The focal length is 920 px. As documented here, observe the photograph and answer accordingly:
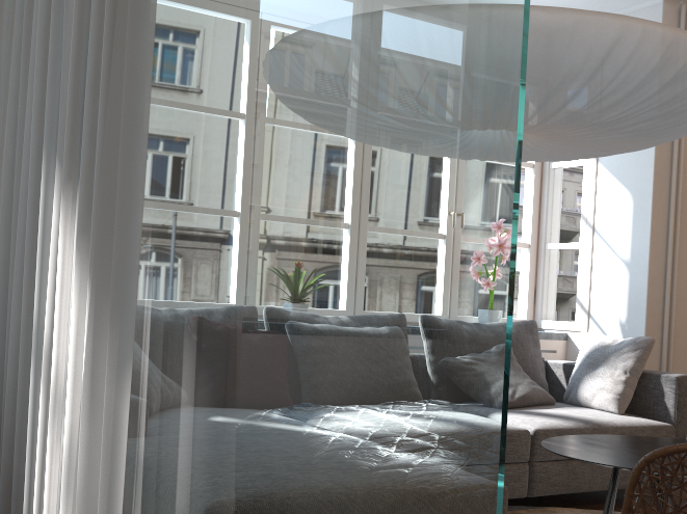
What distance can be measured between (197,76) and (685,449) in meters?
1.19

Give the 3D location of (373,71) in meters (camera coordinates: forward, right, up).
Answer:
(1.31, 0.04, 0.26)

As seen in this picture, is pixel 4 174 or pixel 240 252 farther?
pixel 4 174

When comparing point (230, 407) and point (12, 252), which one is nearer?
point (230, 407)

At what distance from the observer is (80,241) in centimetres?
214

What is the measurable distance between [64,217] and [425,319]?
4.60 feet

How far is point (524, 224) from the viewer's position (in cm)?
3324

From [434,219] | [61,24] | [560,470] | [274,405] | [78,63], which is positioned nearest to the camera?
[434,219]

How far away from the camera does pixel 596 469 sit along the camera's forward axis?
422 cm

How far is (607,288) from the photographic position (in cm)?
551

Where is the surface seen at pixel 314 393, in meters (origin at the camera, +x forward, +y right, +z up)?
(1.39, -0.04, -0.21)

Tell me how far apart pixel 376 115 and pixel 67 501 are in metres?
1.30

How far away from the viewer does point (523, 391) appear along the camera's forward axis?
4.60 metres

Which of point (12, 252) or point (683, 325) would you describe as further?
point (683, 325)

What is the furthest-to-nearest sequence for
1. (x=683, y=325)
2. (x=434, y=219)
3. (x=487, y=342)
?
(x=683, y=325), (x=434, y=219), (x=487, y=342)

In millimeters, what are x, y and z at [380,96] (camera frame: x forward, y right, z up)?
(1288, 52, 223)

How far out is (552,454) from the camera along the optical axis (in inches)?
161

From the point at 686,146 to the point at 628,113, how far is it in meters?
3.18

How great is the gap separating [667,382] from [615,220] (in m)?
1.26

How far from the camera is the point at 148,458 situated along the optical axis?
6.64 feet

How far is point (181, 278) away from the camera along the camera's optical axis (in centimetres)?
192

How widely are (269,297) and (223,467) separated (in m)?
0.35

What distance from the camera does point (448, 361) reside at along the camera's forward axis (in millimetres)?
1104
